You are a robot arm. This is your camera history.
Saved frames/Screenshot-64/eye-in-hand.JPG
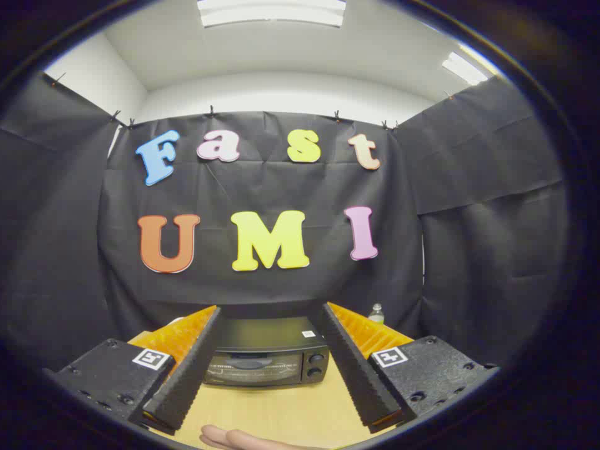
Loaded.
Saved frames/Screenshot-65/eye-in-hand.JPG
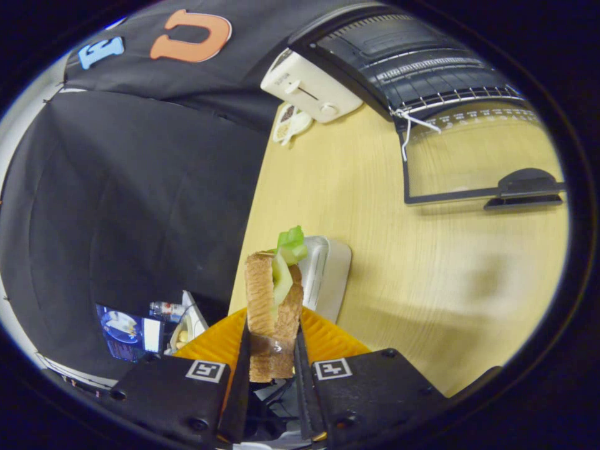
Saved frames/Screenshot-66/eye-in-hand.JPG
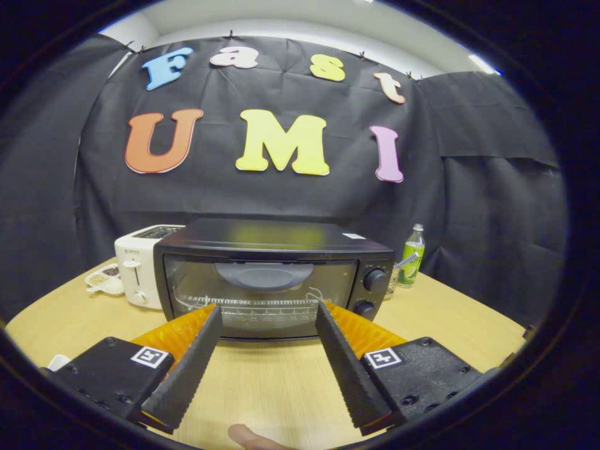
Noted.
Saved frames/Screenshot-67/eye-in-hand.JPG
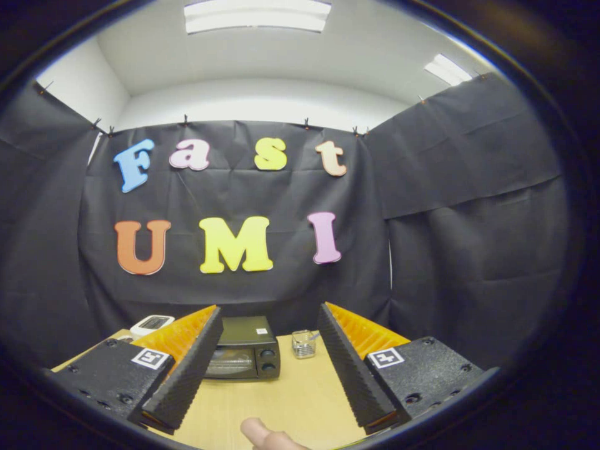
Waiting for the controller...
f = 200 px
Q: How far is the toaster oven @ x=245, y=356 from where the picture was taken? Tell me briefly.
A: Looks like 0.397 meters.
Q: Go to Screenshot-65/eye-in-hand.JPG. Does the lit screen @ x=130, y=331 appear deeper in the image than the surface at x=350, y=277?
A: Yes.
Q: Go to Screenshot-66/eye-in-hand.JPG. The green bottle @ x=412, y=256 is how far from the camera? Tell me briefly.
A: 0.442 meters.
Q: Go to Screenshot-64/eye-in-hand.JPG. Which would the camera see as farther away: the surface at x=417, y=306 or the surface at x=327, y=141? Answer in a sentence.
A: The surface at x=327, y=141 is deeper.
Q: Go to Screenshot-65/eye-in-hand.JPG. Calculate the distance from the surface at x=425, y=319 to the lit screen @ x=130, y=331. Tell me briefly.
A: Close to 1.011 meters.
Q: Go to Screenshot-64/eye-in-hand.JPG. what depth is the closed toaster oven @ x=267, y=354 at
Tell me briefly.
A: 0.359 meters.
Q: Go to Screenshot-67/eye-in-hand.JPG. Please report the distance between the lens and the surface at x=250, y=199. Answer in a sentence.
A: I'd estimate 1.031 meters.
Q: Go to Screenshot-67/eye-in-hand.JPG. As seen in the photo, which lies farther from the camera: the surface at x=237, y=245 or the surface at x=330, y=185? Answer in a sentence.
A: My answer is the surface at x=330, y=185.
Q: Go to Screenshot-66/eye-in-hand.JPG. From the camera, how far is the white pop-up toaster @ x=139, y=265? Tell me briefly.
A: About 0.246 meters.
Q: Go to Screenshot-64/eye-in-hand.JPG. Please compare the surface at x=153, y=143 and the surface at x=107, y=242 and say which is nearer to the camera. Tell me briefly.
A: The surface at x=107, y=242.
